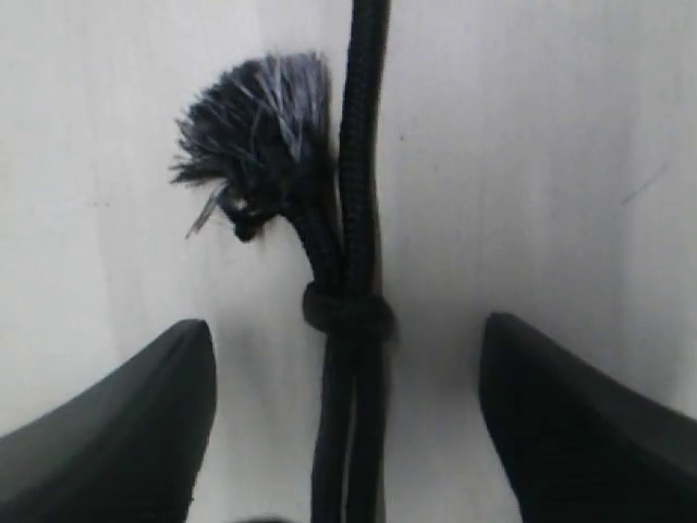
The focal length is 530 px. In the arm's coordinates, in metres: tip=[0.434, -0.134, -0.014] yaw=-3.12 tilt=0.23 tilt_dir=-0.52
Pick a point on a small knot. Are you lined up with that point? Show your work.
Small knot: pixel (346, 311)
Spot straight below the gripper: (359, 365)
Error right in the picture ≈ -0.003 m
Error up in the picture ≈ 0.014 m
Picture right, in the arm's axes = (cos(yaw), sin(yaw)) = (cos(-3.12), sin(-3.12)) = (-1.000, -0.022)
Picture up, in the arm's axes = (-sin(yaw), cos(yaw)) = (0.022, -1.000)
Move = error right × picture right + error up × picture up = -0.003 × (-1.000, -0.022) + 0.014 × (0.022, -1.000) = (0.003, -0.014) m
New position = tip + move = (0.434, -0.134) + (0.003, -0.014) = (0.437, -0.148) m
Length of the move = √(0.003² + (-0.014)²) = 0.014 m
Lined up (within 0.02 m)? 0.014 < 0.02, so yes
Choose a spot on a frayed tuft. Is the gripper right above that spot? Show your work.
Frayed tuft: pixel (256, 130)
Spot straight below the gripper: (359, 365)
Error right in the picture ≈ -0.023 m
Error up in the picture ≈ 0.054 m
Picture right, in the arm's axes = (cos(yaw), sin(yaw)) = (cos(-3.12), sin(-3.12)) = (-1.000, -0.022)
Picture up, in the arm's axes = (-sin(yaw), cos(yaw)) = (0.022, -1.000)
Move = error right × picture right + error up × picture up = -0.023 × (-1.000, -0.022) + 0.054 × (0.022, -1.000) = (0.024, -0.053) m
New position = tip + move = (0.434, -0.134) + (0.024, -0.053) = (0.458, -0.187) m
Length of the move = √(0.024² + (-0.053)²) = 0.058 m
Lined up (within 0.02 m)? 0.058 ≥ 0.02, so no
